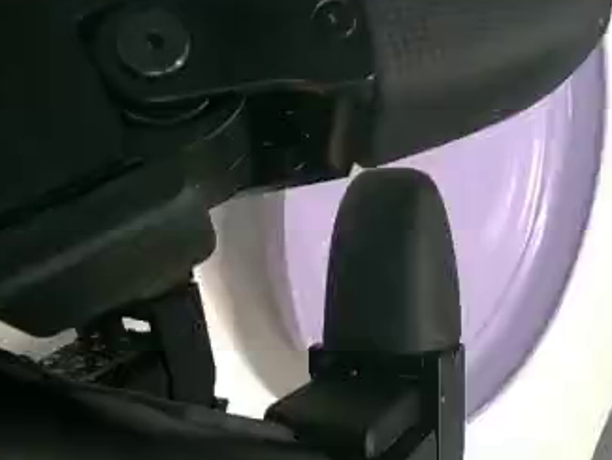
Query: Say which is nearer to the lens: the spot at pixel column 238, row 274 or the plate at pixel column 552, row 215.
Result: the spot at pixel column 238, row 274
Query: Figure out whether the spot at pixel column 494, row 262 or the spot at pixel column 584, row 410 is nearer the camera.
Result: the spot at pixel column 494, row 262
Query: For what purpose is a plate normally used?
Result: A plate is normally used for holding or serving food.
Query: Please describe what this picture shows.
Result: The picture shows a close view of black gripper parts in front of a round, shallow, light purple dish resembling a plate, set against a pale surface.
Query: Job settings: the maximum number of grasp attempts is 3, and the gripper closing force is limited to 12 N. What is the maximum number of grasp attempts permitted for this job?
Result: 3 attempts
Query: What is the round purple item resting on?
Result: It appears to be resting on a pale, whitish surface.
